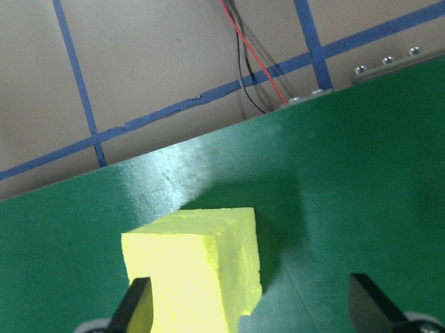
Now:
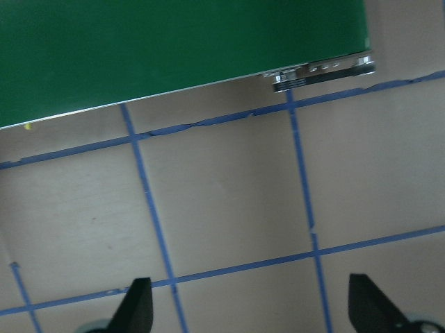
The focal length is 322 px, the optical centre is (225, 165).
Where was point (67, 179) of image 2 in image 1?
out of view
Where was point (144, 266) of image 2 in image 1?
out of view
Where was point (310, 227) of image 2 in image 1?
out of view
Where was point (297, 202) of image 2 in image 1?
out of view
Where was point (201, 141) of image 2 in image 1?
out of view
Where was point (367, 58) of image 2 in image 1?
out of view
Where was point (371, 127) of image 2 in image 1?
out of view
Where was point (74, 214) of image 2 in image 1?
out of view
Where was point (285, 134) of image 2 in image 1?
out of view
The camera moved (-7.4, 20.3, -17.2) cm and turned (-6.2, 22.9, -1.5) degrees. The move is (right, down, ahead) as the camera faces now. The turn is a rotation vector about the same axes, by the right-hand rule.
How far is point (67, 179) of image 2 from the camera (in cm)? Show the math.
Match in image 1: out of view, so can't triangulate
Estimated depth ~ 49.5 cm
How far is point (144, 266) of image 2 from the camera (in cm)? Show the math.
Match in image 1: out of view, so can't triangulate
Estimated depth ~ 52.6 cm
